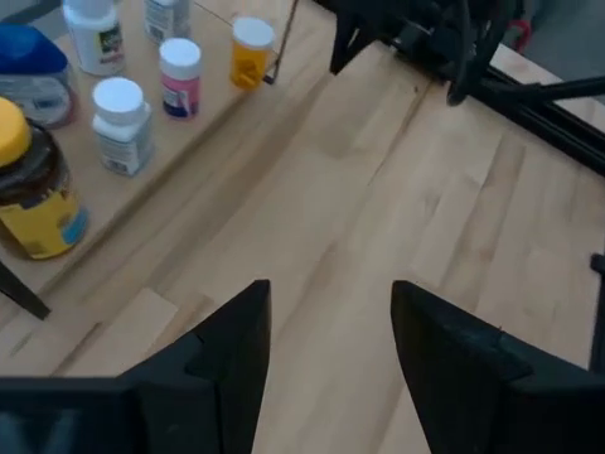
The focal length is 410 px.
Pixel (310, 221) has a depth from the camera of 48.1 cm.
Pixel (30, 197) has a depth from the camera of 26.8 cm.
Pixel (110, 124) has a depth from the camera of 34.3 cm.
Pixel (430, 389) has a depth from the camera of 8.3 cm.
Pixel (309, 52) has a depth from the camera of 62.5 cm.
Pixel (424, 100) has a depth from the camera of 64.1 cm.
The camera sees pixel (61, 207) at a depth of 30.0 cm.
Going straight from pixel (110, 124) to pixel (309, 52) covers 37.7 cm.
